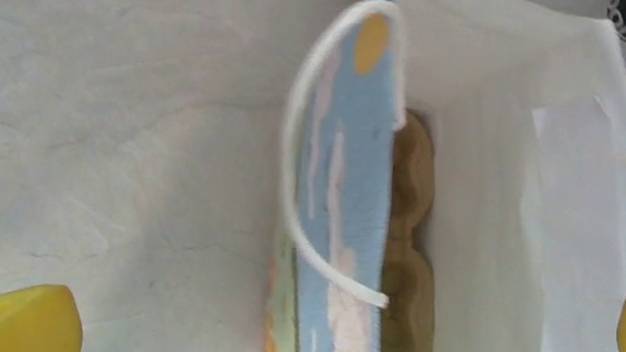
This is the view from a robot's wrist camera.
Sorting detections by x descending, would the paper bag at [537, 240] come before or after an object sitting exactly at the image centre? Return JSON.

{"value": "before"}

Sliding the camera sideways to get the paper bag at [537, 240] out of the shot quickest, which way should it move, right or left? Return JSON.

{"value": "left"}

